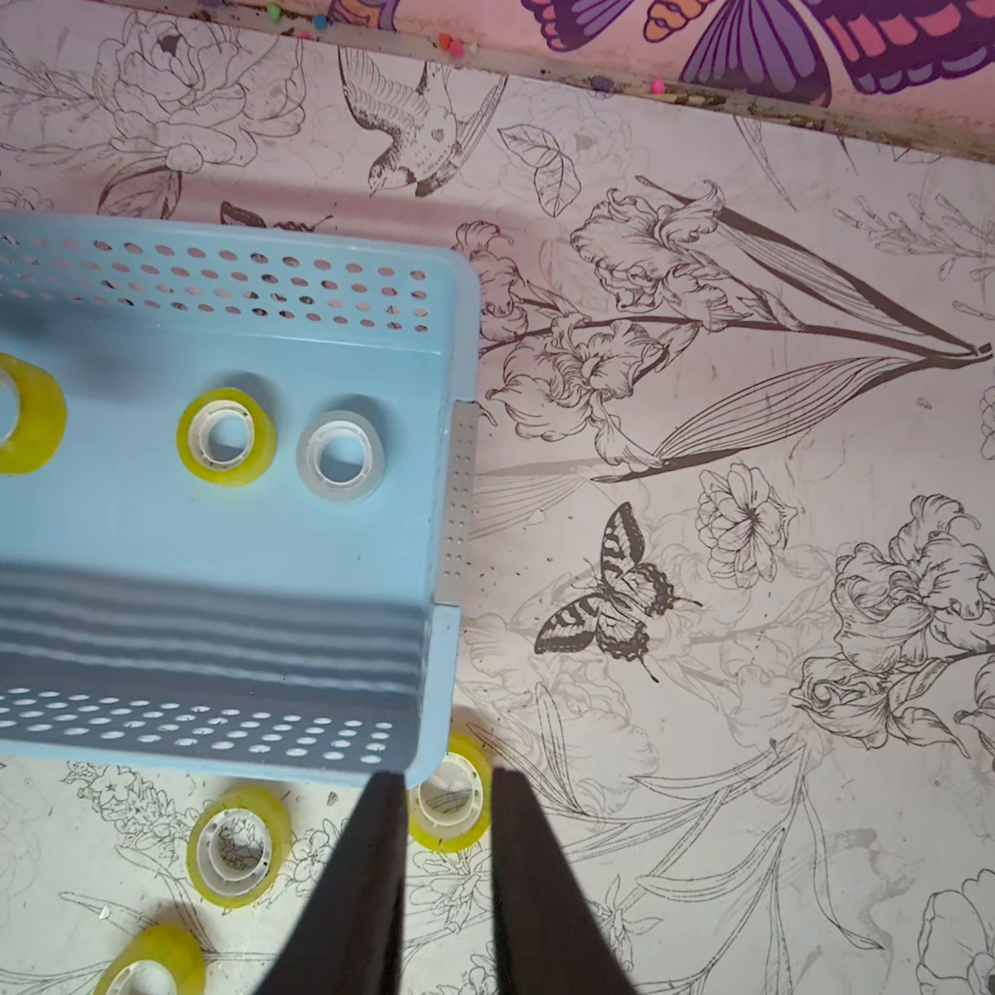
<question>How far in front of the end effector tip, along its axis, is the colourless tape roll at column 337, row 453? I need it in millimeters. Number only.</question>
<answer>227</answer>
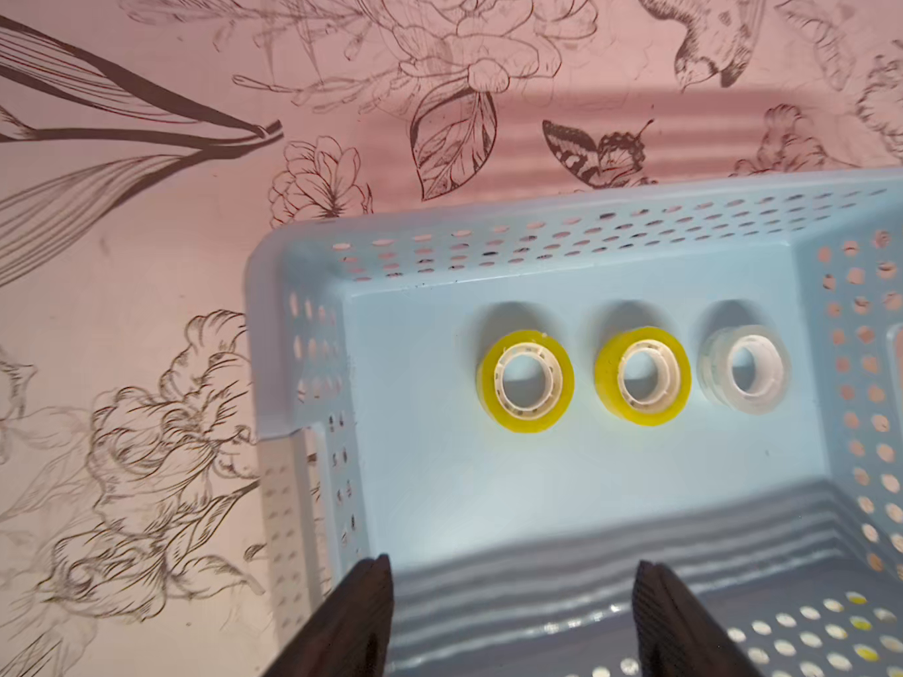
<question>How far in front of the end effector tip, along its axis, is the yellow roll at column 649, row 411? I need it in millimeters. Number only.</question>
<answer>129</answer>
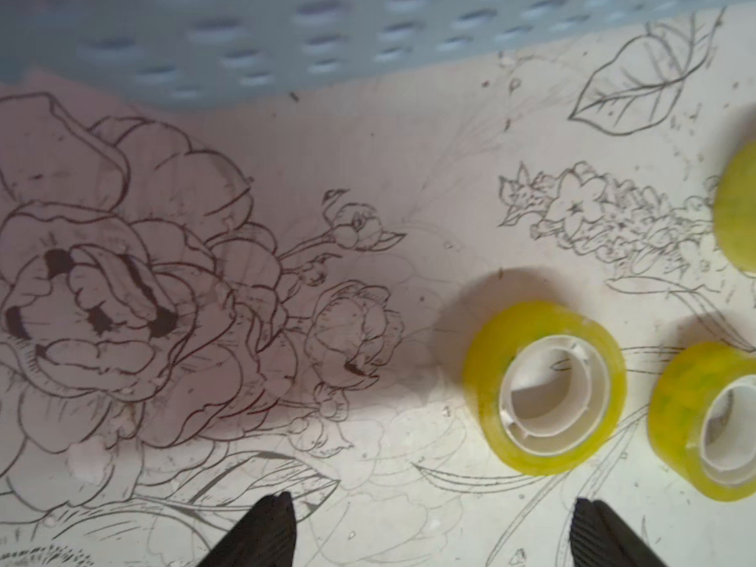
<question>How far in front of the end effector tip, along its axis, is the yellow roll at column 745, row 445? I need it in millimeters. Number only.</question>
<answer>46</answer>
